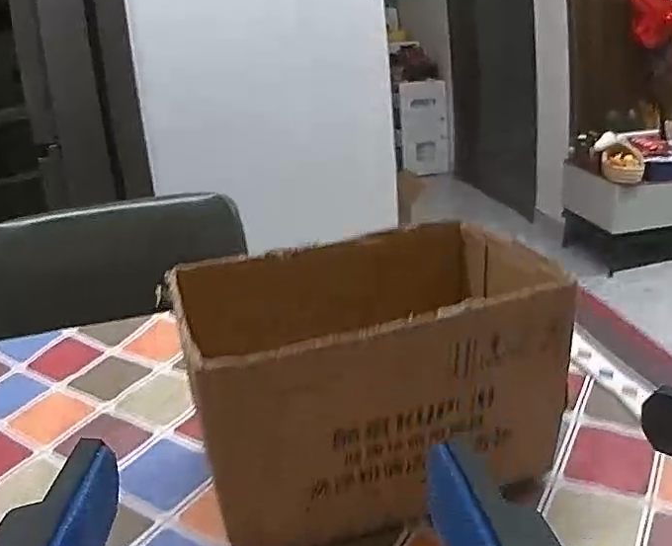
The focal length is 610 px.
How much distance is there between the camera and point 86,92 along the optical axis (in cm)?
134.0

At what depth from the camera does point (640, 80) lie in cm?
238.6

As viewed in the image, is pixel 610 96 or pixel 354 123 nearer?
pixel 354 123

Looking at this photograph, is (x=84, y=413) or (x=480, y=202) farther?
(x=480, y=202)

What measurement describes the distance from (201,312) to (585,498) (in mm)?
303

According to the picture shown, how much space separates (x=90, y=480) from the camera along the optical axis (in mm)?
107

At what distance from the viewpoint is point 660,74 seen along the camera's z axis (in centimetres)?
231.9

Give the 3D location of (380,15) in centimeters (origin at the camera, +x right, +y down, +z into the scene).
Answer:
(11.6, -60.6, 134.2)

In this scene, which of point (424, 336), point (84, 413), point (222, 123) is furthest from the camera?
point (222, 123)

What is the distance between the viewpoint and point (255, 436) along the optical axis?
12.02 inches

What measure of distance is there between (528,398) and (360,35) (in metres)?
1.176

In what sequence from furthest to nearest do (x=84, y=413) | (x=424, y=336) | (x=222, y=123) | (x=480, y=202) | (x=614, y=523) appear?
(x=480, y=202) → (x=222, y=123) → (x=84, y=413) → (x=614, y=523) → (x=424, y=336)

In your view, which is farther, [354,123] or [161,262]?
[354,123]

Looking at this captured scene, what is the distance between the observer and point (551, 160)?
2.620 metres

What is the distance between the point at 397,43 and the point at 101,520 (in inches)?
154.18

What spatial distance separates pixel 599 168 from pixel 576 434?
2057 mm

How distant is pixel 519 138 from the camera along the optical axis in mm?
2976

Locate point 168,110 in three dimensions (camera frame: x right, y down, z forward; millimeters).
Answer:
(-370, -369, 1295)

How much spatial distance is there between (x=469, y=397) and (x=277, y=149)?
1.140m

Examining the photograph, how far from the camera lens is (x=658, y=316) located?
197.3 centimetres

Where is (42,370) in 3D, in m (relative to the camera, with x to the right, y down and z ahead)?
(-0.303, 0.101, 0.572)

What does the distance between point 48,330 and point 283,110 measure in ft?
2.737

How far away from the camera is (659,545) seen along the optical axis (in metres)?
0.327
